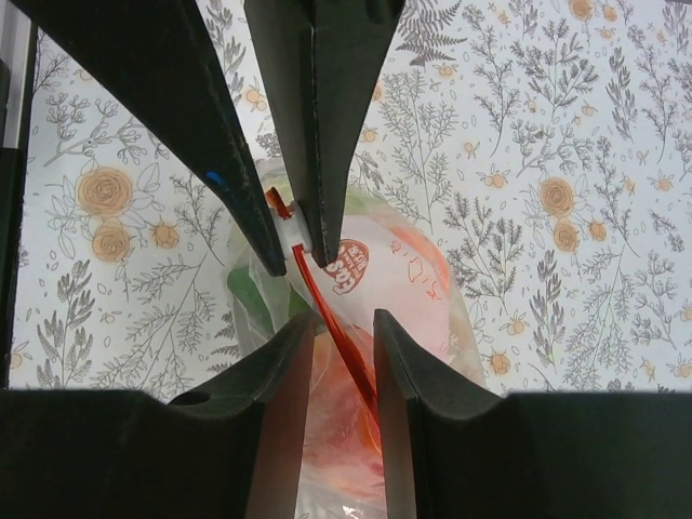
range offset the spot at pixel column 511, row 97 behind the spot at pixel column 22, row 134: 4.1 inches
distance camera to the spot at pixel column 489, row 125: 16.2 inches
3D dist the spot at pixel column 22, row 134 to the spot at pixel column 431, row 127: 13.3 inches
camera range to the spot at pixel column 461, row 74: 16.2 inches
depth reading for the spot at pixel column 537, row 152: 16.5 inches
